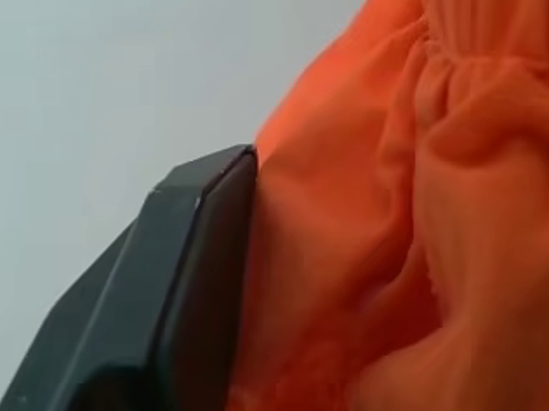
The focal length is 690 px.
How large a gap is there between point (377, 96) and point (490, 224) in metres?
0.03

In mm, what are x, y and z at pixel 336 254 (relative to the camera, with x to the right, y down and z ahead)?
(8, 6, 90)

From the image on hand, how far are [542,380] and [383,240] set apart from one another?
2.6cm

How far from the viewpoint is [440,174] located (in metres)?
0.07

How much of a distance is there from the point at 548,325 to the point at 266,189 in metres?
0.04

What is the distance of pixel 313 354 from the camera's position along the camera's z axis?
0.309 ft

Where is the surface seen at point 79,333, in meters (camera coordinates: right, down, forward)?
(-0.018, 0.012, 0.068)

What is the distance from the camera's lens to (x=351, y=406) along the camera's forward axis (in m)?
0.09

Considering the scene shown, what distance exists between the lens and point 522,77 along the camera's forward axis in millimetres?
70

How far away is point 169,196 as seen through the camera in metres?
0.08

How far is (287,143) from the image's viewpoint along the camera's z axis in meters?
0.10

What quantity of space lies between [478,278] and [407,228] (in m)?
0.02

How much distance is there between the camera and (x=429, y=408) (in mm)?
73

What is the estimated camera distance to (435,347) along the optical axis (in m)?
0.07

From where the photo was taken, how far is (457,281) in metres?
0.07

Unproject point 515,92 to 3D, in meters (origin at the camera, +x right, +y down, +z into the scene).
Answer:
(0.025, -0.012, 0.070)

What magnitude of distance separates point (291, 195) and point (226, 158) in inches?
0.40

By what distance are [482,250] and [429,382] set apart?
1.5cm
